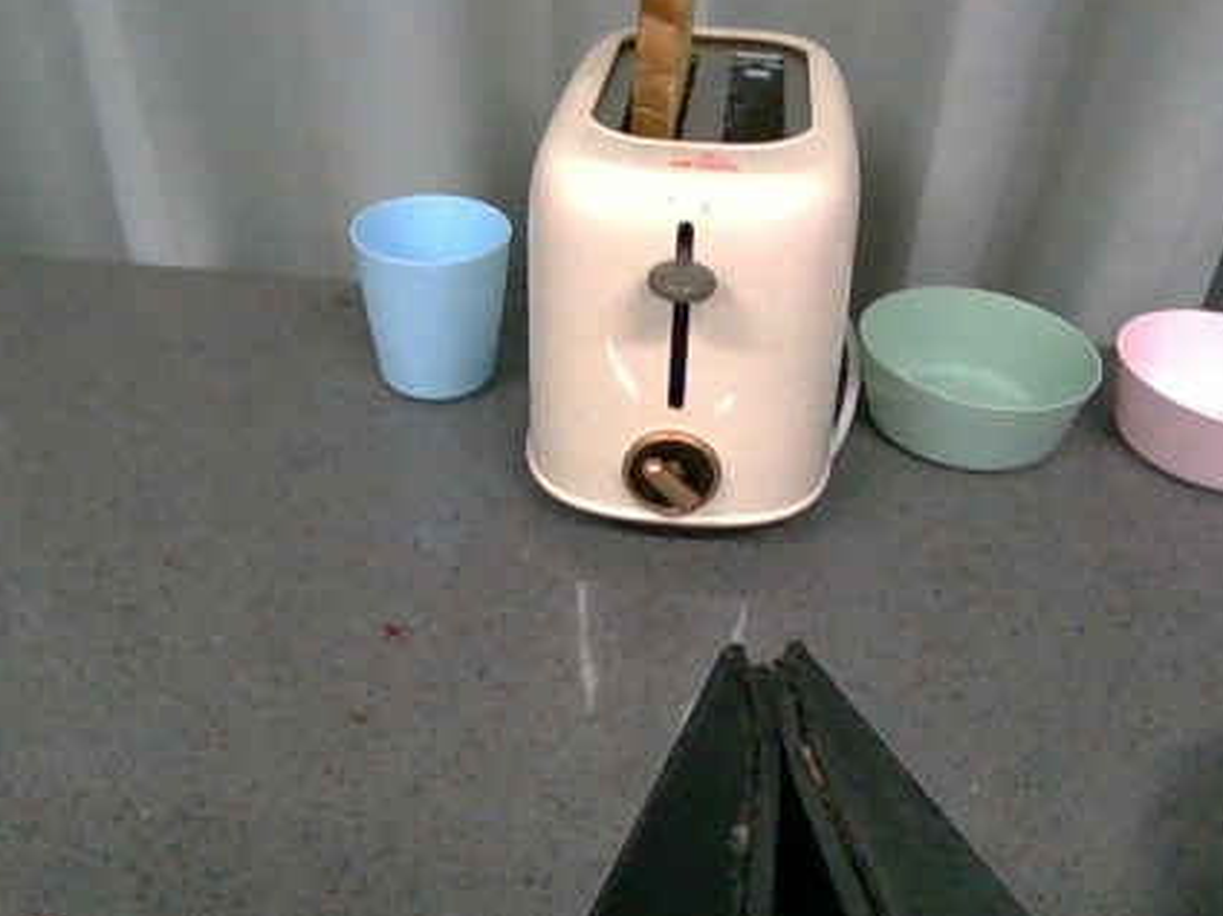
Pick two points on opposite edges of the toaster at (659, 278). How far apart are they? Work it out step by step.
Physical span ≈ 12.2 cm
Endpoints: (530, 278), (848, 278)
Span in the image = 848 − 530 = 318 px
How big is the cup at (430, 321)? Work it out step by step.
Physical span ≈ 10.7 cm
Endpoints: (430, 195), (430, 397)
Span in the image = 397 − 195 = 202 px
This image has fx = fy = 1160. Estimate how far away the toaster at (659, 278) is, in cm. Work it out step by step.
Distance = focal length × physical span ÷ span in the image = 1160 × 12.2 ÷ 318 = 44.5 cm
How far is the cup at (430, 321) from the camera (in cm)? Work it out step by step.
Distance = focal length × physical span ÷ span in the image = 1160 × 10.7 ÷ 202 = 61.4 cm
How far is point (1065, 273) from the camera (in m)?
0.67
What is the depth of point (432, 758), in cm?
39.6
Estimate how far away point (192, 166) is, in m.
0.67
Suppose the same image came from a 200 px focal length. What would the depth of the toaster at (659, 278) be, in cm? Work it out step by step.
Distance = focal length × physical span ÷ span in the image = 200 × 12.2 ÷ 318 = 7.7 cm
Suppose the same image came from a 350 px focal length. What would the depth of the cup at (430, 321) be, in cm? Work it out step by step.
Distance = focal length × physical span ÷ span in the image = 350 × 10.7 ÷ 202 = 18.5 cm
